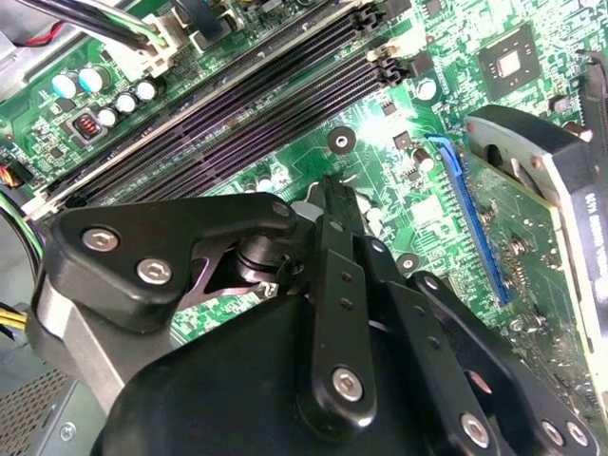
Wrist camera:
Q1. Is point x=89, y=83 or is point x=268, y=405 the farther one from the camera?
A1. Point x=89, y=83.

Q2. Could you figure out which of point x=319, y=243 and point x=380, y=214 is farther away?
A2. Point x=380, y=214.

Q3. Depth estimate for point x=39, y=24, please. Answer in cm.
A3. Roughly 13.4 cm.

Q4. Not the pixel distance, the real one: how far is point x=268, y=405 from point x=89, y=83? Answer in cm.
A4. Roughly 12.6 cm.

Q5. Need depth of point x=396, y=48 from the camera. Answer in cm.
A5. Roughly 12.6 cm.

